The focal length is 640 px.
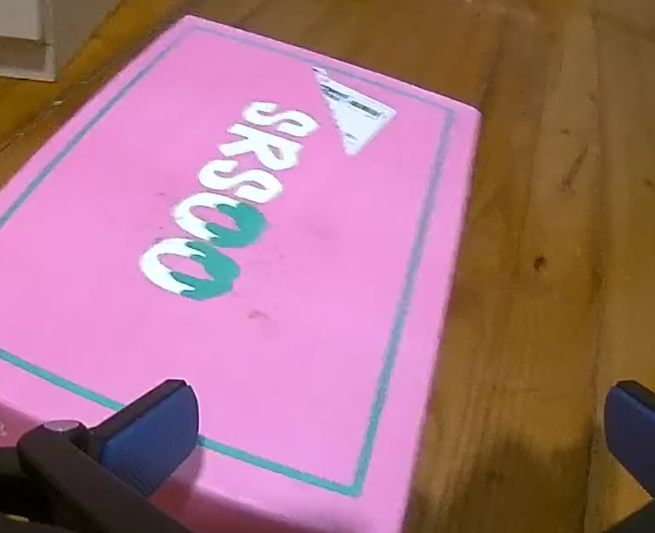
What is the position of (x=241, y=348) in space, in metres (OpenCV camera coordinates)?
(-0.031, 0.029, 0.225)

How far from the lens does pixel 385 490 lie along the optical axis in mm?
199

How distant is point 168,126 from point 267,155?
52 millimetres

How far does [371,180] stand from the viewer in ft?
0.992

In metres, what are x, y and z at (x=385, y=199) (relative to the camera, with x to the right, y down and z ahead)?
(0.026, -0.031, 0.295)

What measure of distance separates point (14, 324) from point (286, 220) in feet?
0.395

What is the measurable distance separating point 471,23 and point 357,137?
19.94 inches

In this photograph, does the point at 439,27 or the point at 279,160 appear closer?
the point at 279,160

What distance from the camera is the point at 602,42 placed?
799 mm

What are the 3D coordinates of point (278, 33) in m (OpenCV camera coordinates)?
(-0.054, -0.239, 0.635)

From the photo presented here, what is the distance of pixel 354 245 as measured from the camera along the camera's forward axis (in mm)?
271

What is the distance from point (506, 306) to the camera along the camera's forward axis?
422mm

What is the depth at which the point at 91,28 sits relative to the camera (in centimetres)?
58.1

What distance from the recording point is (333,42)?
642mm

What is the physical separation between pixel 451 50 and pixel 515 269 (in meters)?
0.329

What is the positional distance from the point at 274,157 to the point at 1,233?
130 mm

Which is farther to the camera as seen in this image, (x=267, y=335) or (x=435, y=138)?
(x=435, y=138)

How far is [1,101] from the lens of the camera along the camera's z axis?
1.631 ft

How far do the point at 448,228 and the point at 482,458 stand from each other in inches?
5.41

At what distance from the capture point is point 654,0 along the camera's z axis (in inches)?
40.53

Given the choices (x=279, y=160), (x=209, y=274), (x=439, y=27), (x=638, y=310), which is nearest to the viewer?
(x=209, y=274)

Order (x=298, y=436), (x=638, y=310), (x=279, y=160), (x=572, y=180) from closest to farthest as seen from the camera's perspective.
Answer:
(x=298, y=436) < (x=279, y=160) < (x=638, y=310) < (x=572, y=180)

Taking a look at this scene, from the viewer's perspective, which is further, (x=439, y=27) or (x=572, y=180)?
(x=439, y=27)
